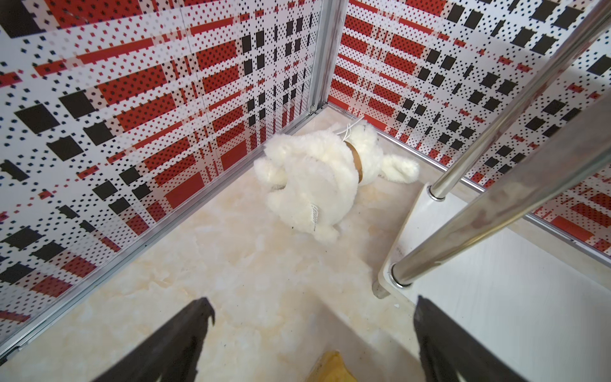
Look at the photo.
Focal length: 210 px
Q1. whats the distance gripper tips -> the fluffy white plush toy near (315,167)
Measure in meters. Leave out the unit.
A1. 0.198

